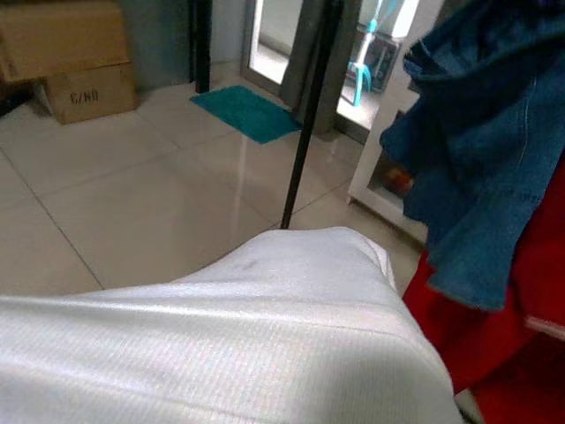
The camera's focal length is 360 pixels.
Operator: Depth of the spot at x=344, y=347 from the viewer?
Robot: 4.3 in
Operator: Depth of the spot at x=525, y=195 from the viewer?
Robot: 13.5 in
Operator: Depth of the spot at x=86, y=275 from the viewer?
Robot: 38.8 in
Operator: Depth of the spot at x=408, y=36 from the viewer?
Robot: 37.7 in
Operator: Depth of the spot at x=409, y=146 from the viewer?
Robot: 26.1 in
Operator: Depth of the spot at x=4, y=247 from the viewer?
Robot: 40.0 in
